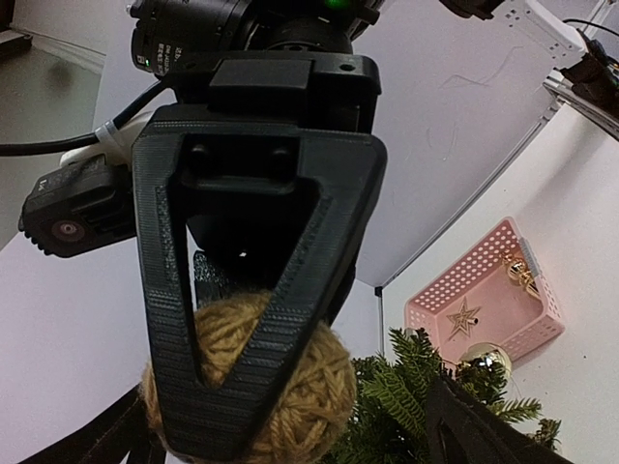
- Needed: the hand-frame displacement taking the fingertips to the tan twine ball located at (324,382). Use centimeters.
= 0.6 right, 2.7 up, 1.5 back
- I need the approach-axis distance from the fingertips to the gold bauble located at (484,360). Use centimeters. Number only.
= 11.3
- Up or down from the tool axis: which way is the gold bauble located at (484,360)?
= down
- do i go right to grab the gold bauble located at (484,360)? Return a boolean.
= True
